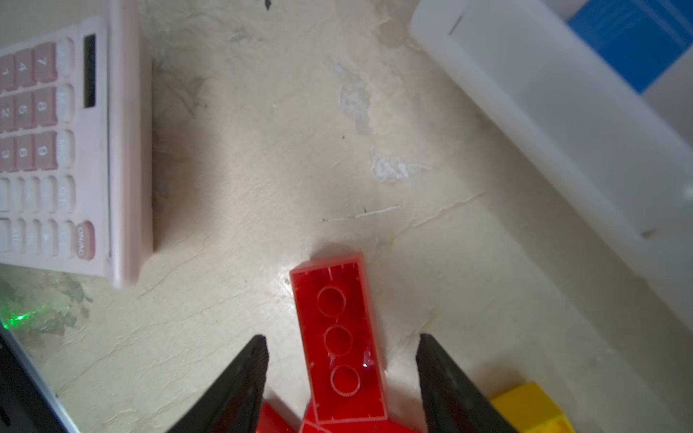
Imagine someone sliding the yellow lego at <525, 406> over to the red lego at <330, 283>. Right or left, in the image?
=> Left.
So the gripper's too close to the yellow lego at <525, 406> — which way should it move in the image, up or down?
=> Up.
Moving 2.2 inches along the pointing direction, do the gripper's fingertips undershoot the red lego at <330, 283>? Write 1 for yes and 0 for no.
=> 0
